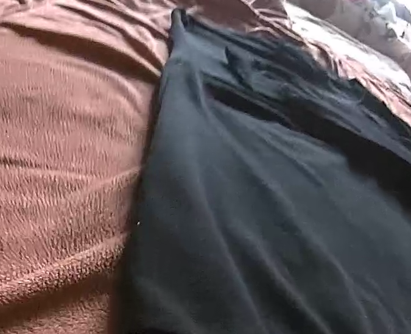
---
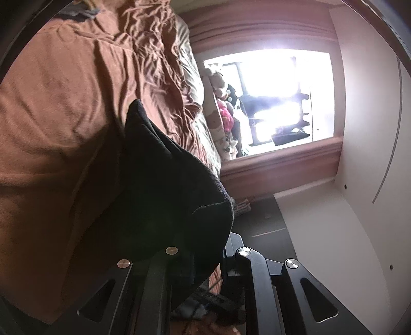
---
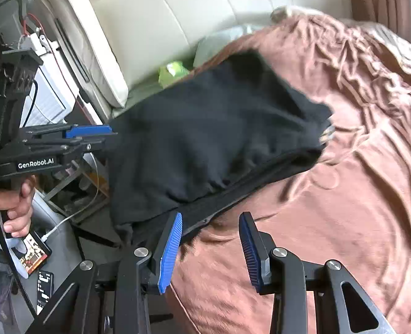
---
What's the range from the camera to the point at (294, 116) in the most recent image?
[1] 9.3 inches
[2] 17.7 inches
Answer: [1]
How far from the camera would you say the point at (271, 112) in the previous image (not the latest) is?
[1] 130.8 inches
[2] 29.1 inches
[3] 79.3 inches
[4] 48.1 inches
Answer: [3]
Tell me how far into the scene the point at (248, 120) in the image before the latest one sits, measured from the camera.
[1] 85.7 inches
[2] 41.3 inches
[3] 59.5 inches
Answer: [1]
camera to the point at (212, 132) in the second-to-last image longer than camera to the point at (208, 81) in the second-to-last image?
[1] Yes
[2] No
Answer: [1]
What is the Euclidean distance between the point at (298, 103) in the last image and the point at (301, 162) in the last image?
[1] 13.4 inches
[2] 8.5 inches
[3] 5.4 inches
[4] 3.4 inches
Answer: [4]
